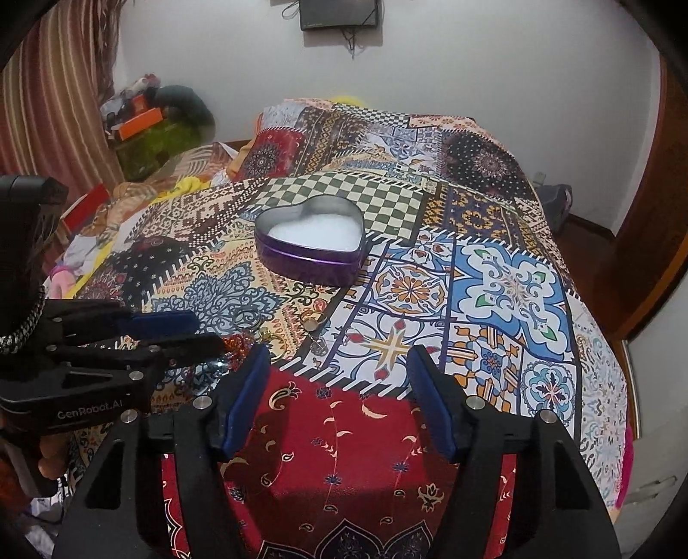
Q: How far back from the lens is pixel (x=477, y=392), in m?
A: 0.123
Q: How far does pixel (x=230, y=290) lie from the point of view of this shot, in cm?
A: 20.6
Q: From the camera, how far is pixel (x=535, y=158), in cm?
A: 111.1
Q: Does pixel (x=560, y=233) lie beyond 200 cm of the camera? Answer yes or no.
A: no
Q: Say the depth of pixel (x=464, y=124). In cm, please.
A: 61.3
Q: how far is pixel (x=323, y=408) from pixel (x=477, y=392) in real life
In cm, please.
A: 8.5
